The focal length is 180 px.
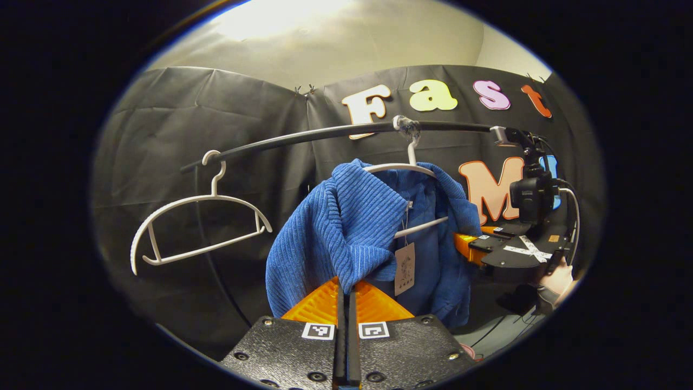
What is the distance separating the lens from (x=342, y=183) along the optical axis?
0.152m

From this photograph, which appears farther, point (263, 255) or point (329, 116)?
point (329, 116)

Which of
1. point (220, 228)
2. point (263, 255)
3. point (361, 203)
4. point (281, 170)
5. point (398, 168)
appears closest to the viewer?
point (361, 203)

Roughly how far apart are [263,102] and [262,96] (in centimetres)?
4.6

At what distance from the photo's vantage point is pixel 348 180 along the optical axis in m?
0.153

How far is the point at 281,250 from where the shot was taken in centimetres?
12.8

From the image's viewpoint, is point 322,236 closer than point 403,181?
Yes

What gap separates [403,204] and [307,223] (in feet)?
0.275

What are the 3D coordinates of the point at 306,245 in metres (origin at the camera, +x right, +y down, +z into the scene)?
(-0.033, 0.043, 0.134)

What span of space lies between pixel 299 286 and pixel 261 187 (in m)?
0.650

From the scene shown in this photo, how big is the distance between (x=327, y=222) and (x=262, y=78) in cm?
110.9

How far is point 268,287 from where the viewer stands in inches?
4.79

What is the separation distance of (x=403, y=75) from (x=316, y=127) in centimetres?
60.8

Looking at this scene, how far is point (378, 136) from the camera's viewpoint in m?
0.739

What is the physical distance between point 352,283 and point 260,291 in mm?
656

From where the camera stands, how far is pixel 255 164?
0.655 meters

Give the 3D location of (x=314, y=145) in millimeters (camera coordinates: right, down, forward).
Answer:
(-182, -341, 922)

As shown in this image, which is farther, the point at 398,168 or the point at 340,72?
the point at 340,72

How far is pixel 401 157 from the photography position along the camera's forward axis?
2.249 feet

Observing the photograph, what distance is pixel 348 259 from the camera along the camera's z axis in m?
0.124

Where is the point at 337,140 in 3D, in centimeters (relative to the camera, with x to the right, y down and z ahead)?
(-4.9, -34.4, 84.8)

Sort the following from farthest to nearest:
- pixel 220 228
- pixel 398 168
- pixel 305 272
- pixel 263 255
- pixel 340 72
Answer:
pixel 340 72, pixel 263 255, pixel 220 228, pixel 398 168, pixel 305 272

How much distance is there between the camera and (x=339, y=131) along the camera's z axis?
22.5 centimetres
